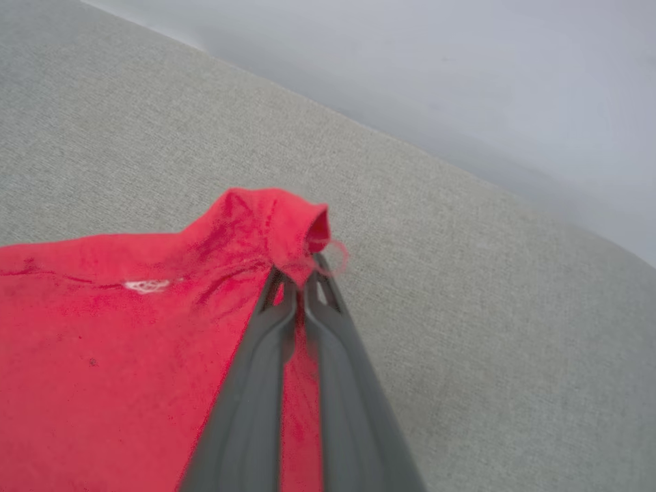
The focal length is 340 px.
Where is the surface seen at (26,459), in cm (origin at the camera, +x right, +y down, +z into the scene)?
(-15.4, 11.0, 15.0)

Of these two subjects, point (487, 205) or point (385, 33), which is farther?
point (385, 33)

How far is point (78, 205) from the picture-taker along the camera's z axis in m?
0.226

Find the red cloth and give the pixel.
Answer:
(30,342)

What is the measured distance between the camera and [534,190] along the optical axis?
50.6 centimetres

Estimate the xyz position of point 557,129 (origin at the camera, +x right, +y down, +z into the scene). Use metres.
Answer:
(0.271, -0.139, 0.413)

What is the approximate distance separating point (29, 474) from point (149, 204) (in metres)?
0.174

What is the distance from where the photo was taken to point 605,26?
30.8 centimetres

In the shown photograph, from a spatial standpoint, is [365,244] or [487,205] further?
[487,205]

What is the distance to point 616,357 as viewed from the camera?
0.285 meters

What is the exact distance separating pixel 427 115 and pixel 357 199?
0.844 feet

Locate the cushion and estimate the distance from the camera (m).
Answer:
[473, 273], 0.278 m

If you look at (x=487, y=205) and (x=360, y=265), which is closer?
(x=360, y=265)

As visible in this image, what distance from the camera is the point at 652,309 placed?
31.9 cm

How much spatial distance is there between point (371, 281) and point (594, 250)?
23.0 cm

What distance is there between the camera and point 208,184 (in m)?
0.254

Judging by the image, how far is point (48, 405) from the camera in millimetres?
157

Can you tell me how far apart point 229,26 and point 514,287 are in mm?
484

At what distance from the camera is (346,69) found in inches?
17.64
